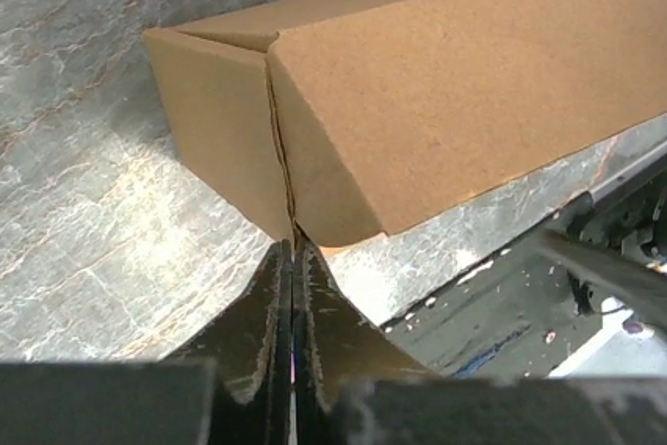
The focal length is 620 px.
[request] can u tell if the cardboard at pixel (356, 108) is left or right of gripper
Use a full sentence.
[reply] In this image, the cardboard sits on the gripper's right.
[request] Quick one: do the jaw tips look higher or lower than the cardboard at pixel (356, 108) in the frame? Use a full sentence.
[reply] The jaw tips are lower in the frame.
